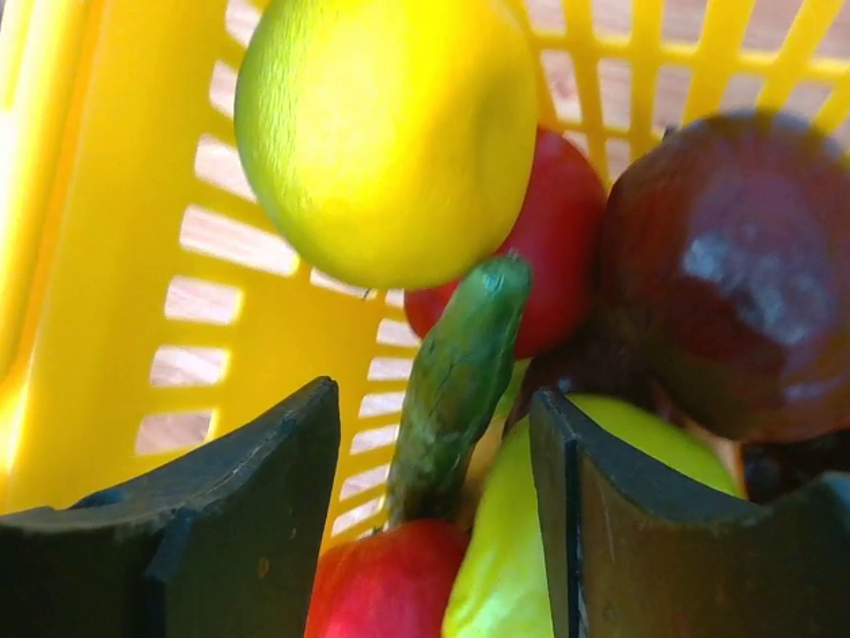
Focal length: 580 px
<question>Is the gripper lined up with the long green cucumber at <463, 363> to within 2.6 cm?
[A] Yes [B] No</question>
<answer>A</answer>
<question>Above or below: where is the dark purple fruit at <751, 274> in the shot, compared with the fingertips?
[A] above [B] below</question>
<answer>A</answer>
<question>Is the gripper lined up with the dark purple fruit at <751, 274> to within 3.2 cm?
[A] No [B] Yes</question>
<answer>A</answer>
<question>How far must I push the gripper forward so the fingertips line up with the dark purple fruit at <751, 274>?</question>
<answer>0.009 m</answer>
